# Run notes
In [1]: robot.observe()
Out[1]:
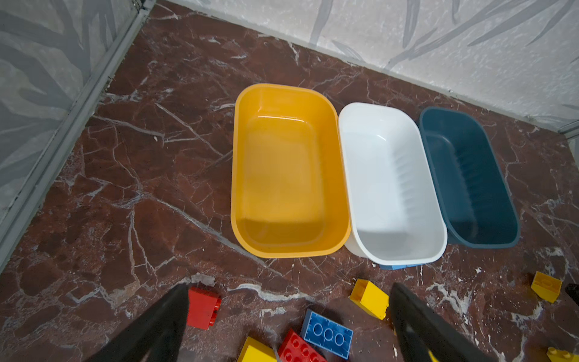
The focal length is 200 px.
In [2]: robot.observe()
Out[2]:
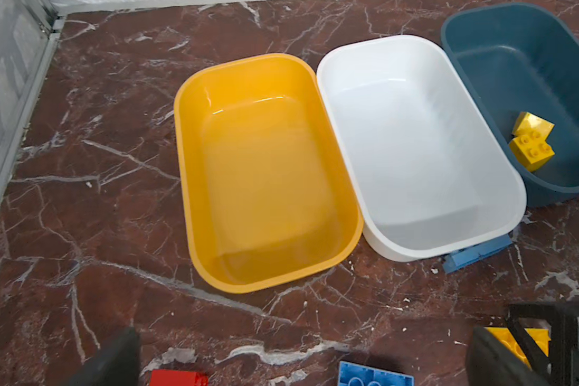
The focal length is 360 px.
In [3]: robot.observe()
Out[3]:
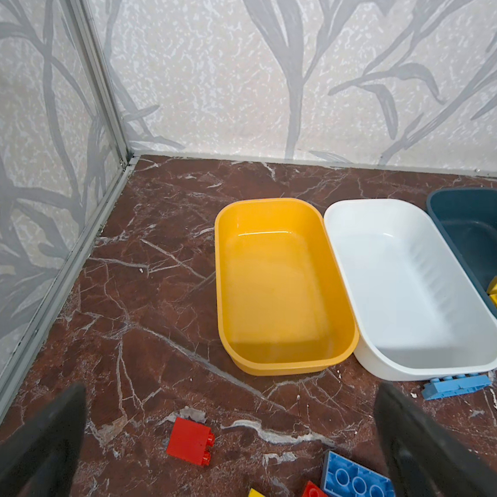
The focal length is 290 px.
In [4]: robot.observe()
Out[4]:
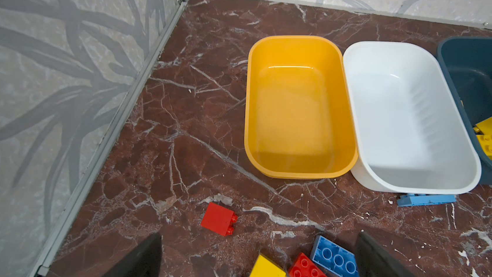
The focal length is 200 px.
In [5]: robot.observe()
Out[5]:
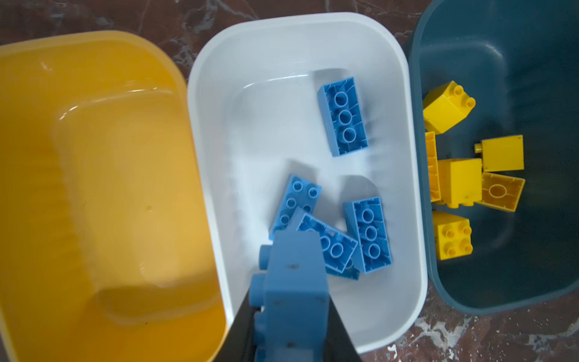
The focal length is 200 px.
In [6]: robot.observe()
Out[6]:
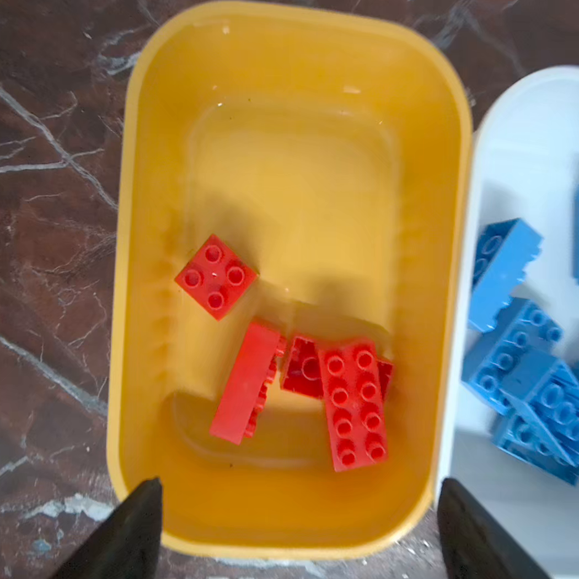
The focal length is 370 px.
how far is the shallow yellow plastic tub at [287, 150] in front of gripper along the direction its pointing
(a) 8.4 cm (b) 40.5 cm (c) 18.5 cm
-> c
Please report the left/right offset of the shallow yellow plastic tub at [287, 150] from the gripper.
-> left by 0.4 cm
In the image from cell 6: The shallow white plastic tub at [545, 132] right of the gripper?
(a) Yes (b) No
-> a
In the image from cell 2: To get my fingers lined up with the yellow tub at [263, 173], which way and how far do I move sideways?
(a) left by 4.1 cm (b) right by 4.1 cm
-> a
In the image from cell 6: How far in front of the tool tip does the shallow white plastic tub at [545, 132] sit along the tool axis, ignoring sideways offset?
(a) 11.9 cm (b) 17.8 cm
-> b
